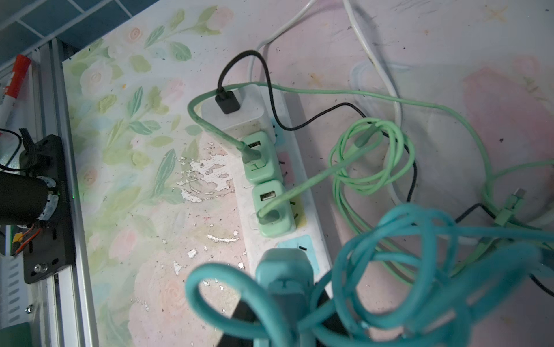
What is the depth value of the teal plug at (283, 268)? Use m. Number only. 0.081
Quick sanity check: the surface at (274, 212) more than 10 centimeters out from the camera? Yes.
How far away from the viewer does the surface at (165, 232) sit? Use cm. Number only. 24.9
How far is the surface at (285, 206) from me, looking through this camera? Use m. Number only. 0.152
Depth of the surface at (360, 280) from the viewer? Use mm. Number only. 75
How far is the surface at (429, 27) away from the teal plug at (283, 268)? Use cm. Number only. 32.3
